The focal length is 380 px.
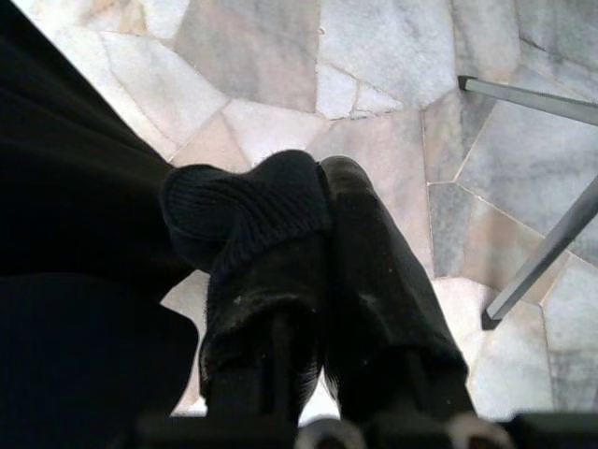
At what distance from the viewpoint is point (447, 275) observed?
690 millimetres

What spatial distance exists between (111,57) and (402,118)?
0.56m

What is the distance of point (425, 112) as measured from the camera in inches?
28.78

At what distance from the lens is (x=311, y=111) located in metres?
0.71

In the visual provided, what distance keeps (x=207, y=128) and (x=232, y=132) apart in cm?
4.5

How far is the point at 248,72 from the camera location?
719mm

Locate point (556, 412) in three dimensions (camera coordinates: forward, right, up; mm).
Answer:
(68, 46, -34)

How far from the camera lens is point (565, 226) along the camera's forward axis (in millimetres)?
487

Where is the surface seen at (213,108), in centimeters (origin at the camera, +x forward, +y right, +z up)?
(70.4, -15.9, 20.9)

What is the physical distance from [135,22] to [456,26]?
0.63 meters

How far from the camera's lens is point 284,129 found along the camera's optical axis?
706mm

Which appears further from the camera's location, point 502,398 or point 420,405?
point 502,398

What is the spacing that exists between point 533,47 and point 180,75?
0.71 m

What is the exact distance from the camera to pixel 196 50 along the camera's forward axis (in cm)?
71.8

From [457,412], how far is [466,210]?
2.287ft

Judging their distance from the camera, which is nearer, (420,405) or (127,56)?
(420,405)

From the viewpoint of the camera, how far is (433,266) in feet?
2.27

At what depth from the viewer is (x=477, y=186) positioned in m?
0.72

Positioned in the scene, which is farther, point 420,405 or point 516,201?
point 516,201

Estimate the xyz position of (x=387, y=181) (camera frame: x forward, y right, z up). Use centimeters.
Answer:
(70.6, 16.4, 7.4)

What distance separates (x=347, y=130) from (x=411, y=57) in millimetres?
205
